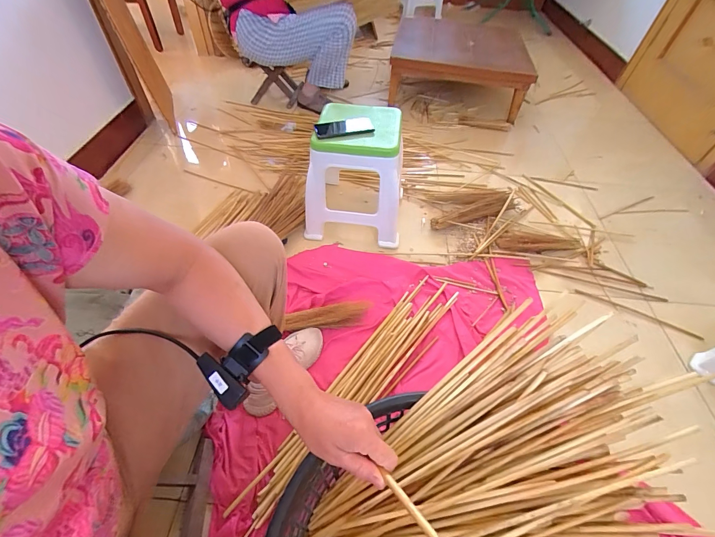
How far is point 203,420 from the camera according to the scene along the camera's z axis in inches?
28.02

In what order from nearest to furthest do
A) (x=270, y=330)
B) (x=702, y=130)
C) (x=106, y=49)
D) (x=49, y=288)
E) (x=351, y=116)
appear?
1. (x=49, y=288)
2. (x=270, y=330)
3. (x=351, y=116)
4. (x=106, y=49)
5. (x=702, y=130)

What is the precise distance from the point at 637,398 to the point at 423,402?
321 mm

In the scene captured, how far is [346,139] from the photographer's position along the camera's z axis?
3.044ft

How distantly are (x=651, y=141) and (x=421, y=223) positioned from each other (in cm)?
137.8

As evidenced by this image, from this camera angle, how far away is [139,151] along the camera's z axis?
4.790ft

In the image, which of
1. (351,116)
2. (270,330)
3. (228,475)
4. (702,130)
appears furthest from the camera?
(702,130)

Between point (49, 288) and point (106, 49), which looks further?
point (106, 49)

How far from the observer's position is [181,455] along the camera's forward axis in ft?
2.194

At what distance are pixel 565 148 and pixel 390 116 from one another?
109.5 cm

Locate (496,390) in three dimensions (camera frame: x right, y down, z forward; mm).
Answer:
(228, 200, 546)

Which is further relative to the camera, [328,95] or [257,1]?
[328,95]

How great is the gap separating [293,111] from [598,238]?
1.513 meters

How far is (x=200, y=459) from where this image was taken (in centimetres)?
67.7

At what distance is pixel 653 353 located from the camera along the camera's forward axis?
95.0 cm

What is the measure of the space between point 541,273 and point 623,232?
1.478ft

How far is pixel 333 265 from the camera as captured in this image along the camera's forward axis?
1053 mm

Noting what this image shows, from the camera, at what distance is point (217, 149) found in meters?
1.437

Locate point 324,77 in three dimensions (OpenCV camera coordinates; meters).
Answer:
(-0.167, -0.956, 1.668)

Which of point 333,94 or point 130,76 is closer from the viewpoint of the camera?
point 130,76

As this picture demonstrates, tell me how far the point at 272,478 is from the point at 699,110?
7.237 ft

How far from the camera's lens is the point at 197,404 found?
1.560ft

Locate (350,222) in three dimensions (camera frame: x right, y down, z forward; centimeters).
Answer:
(-2.4, -15.0, 108.6)
